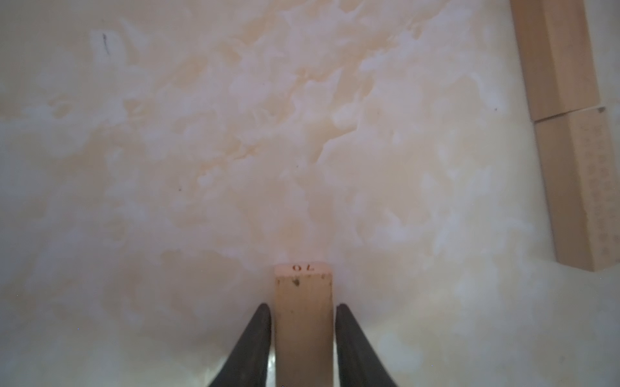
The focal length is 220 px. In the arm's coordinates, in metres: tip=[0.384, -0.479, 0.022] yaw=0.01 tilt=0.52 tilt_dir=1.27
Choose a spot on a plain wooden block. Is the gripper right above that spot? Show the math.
Plain wooden block: pixel (304, 304)
Spot straight below the gripper: (303, 314)
Gap right in the picture ≈ -0.001 m
Gap up in the picture ≈ 0.009 m
Picture right, in the arm's axes = (cos(yaw), sin(yaw)) = (cos(0.01), sin(0.01)) = (1.000, 0.010)
Picture up, in the arm's axes = (-sin(yaw), cos(yaw)) = (-0.010, 1.000)
Move = gap right · picture right + gap up · picture up = -0.001 · (1.000, 0.010) + 0.009 · (-0.010, 1.000) = (-0.001, 0.009) m
Target = tip + move = (0.384, -0.479) + (-0.001, 0.009) = (0.383, -0.470) m
Length of the move = √((-0.001)² + 0.009²) = 0.009 m
Lined up (within 0.02 m)? 0.009 < 0.02, so yes
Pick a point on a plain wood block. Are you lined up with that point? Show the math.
Plain wood block: pixel (552, 31)
Spot straight below the gripper: (303, 314)
Gap right in the picture ≈ 0.123 m
Gap up in the picture ≈ 0.125 m
Picture right, in the arm's axes = (cos(yaw), sin(yaw)) = (cos(0.01), sin(0.01)) = (1.000, 0.010)
Picture up, in the arm's axes = (-sin(yaw), cos(yaw)) = (-0.010, 1.000)
Move = gap right · picture right + gap up · picture up = 0.123 · (1.000, 0.010) + 0.125 · (-0.010, 1.000) = (0.122, 0.126) m
Target = tip + move = (0.384, -0.479) + (0.122, 0.126) = (0.506, -0.353) m
Length of the move = √(0.122² + 0.126²) = 0.175 m
Lined up (within 0.02 m)? 0.175 ≥ 0.02, so no
